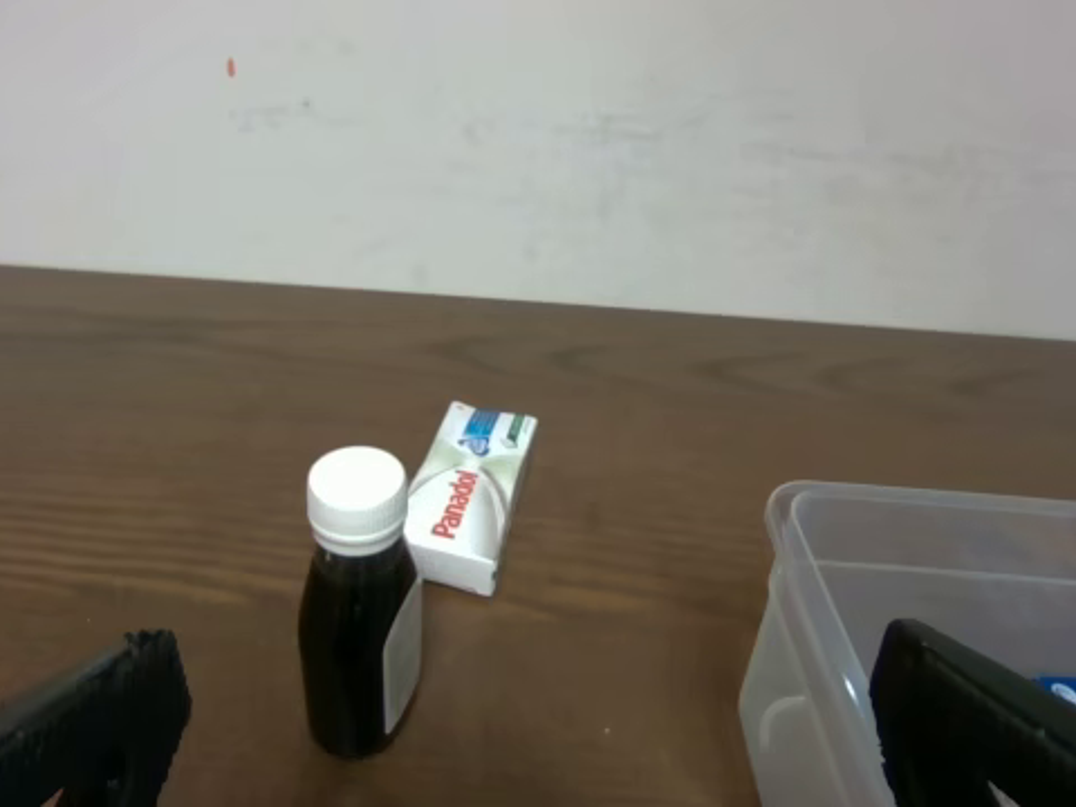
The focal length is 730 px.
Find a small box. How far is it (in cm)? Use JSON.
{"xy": [465, 492], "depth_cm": 34.7}
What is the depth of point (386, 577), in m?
0.23
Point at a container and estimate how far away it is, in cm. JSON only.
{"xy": [1072, 586], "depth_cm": 26.6}
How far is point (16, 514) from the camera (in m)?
0.35
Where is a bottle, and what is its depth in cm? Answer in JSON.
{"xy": [359, 617], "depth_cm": 22.4}
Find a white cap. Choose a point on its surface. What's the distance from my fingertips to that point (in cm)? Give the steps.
Where the fingertips would meet: pixel (505, 662), depth ≈ 9.5 cm
White cap: pixel (359, 474), depth ≈ 22.0 cm
Ahead = object depth - fingertip depth = 22.0 - 9.5 = 12.5 cm
Right of the fingertips ≈ -4.5 cm
Down from the fingertips ≈ -1.3 cm
Straight-line distance = √(ahead² + right² + down²) = √(12.5² + (-4.5)² + (-1.3)²) = 13.3 cm
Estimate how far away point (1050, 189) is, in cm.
56.1
